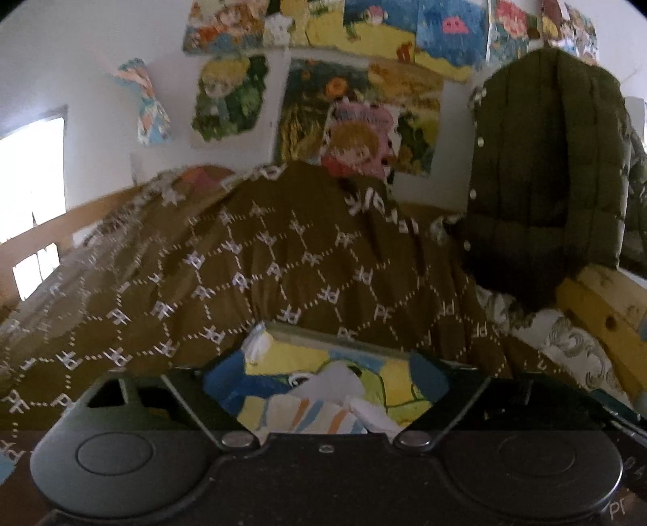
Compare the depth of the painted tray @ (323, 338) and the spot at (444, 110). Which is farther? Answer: spot at (444, 110)
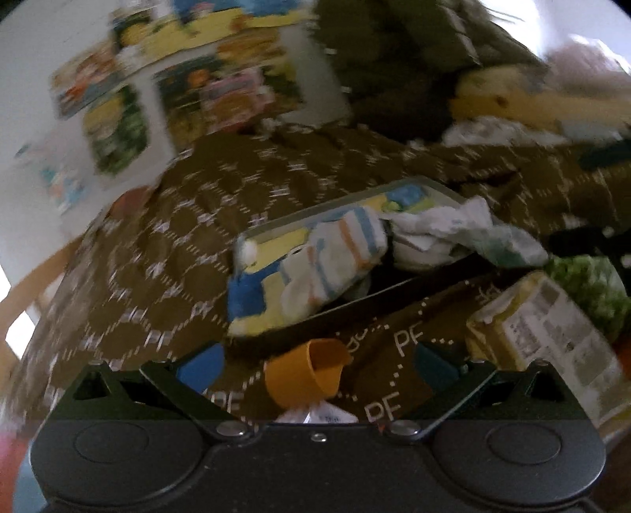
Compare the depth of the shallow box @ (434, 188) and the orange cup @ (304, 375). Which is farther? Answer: shallow box
